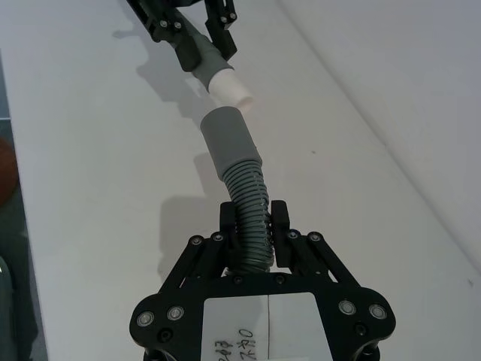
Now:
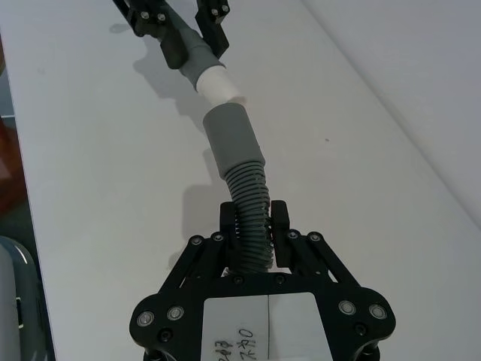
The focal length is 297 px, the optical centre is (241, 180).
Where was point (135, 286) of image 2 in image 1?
[127, 287]
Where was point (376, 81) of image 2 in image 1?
[357, 98]
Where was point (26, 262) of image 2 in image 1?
[1, 272]
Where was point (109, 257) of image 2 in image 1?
[101, 259]
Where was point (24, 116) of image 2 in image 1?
[17, 117]
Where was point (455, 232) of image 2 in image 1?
[429, 240]
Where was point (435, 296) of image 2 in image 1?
[411, 300]
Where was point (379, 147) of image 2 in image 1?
[360, 160]
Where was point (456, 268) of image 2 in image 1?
[430, 274]
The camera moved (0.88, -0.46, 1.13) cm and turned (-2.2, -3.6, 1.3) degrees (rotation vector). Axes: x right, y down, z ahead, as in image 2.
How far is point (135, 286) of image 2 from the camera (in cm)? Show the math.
In image 1: (127, 287)
Lens distortion: small
With the camera's turn undone = (127, 287) rotated by (2.2, 3.6, -1.3) degrees = (151, 274)
Disparity in x = 151 - 135 = 16 px
Pixels from centre = 151 - 241 = -90 px
Depth = (focal length × move right - pixels from centre × move ahead) / disparity = (297 × 0.88 - (-90) × 1.13) / 16 = (261.36 - (-101.7)) / 16 = 363.06 / 16 = 22.7 cm
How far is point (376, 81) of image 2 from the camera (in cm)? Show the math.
In image 1: (357, 98)
Lens distortion: small
With the camera's turn undone = (357, 98) rotated by (2.2, 3.6, -1.3) degrees = (378, 80)
Disparity in x = 378 - 376 = 2 px, too small to triangulate
Estimated depth ≈ 46.5 cm
